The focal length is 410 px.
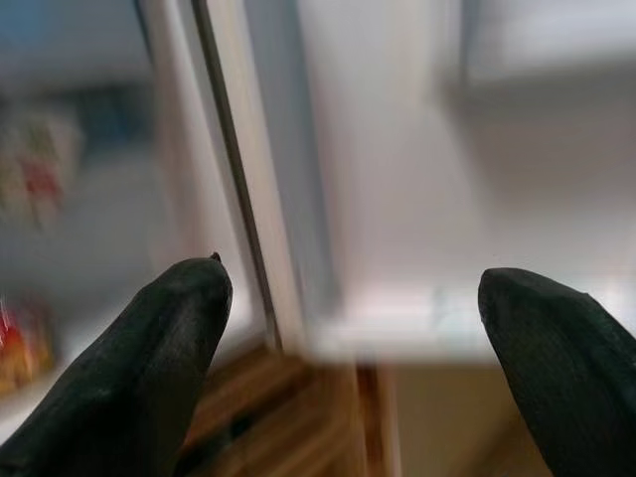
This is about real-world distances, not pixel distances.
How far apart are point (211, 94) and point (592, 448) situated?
41.7 cm

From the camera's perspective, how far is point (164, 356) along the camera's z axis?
2.63 inches

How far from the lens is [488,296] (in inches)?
3.86

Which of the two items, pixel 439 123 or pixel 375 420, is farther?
pixel 375 420

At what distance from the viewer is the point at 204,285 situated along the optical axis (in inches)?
3.30

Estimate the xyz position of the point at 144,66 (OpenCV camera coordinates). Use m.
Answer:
(-0.176, -0.172, 0.400)

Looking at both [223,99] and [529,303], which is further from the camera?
[223,99]

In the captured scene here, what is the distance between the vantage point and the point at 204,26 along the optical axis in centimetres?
37.0

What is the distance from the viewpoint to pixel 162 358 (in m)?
0.066

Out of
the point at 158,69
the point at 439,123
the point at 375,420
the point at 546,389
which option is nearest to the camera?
the point at 546,389

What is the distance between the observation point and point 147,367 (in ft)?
0.205

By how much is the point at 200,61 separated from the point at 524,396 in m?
0.413

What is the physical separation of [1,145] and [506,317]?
45.8cm

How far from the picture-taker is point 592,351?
64mm

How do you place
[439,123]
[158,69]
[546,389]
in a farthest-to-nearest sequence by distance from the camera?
[158,69]
[439,123]
[546,389]

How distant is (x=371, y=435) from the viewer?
64.1cm

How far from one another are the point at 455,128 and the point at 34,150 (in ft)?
1.282

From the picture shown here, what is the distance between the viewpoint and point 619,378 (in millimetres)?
60

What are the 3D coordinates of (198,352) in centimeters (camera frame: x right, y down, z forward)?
(-2.5, 2.3, 8.1)

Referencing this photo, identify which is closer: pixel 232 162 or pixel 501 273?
pixel 501 273

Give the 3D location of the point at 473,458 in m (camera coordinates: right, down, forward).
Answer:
(0.320, 0.462, 0.848)

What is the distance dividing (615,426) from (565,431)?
1.3cm
